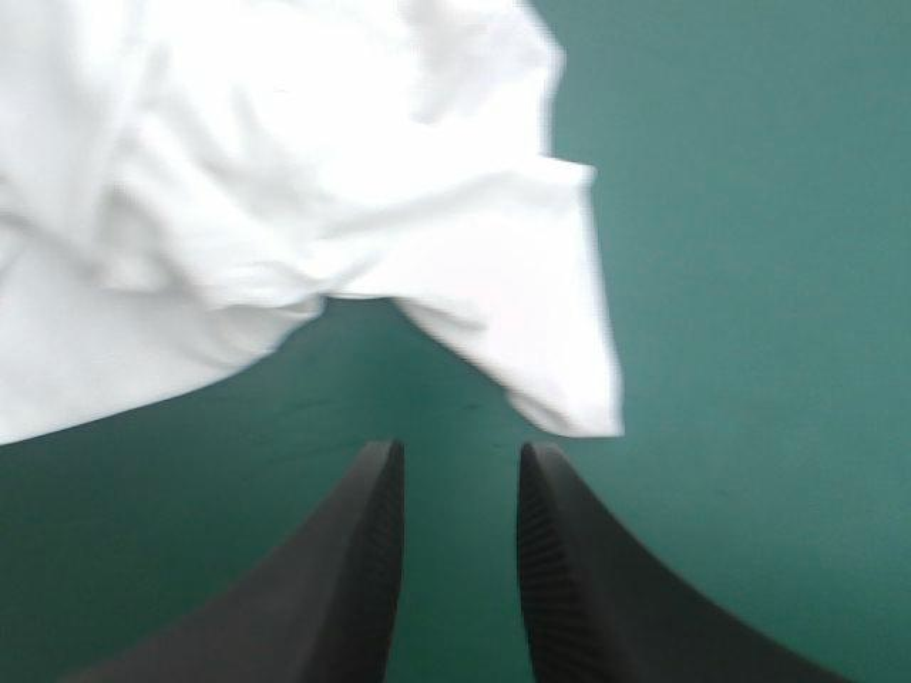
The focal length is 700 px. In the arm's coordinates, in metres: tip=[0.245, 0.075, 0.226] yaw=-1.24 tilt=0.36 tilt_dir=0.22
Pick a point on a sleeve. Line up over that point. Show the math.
Sleeve: pixel (557, 329)
Where the gripper would land: (439, 388)
Offset right in the image ≈ 0.043 m
Offset up in the image ≈ 0.023 m
Image right, in the arm's axes = (cos(yaw), sin(yaw)) = (cos(-1.24), sin(-1.24)) = (0.325, -0.946)
Image up, in the arm's axes = (-sin(yaw), cos(yaw)) = (0.946, 0.325)
Move = offset right × image right + offset up × image up = 0.043 × (0.325, -0.946) + 0.023 × (0.946, 0.325) = (0.036, -0.033) m
Goal = tip + move = (0.245, 0.075) + (0.036, -0.033) = (0.281, 0.042) m
Length of the move = √(0.036² + (-0.033)²) = 0.049 m
Lined up already (within 0.02 m)? 0.049 ≥ 0.02, so no
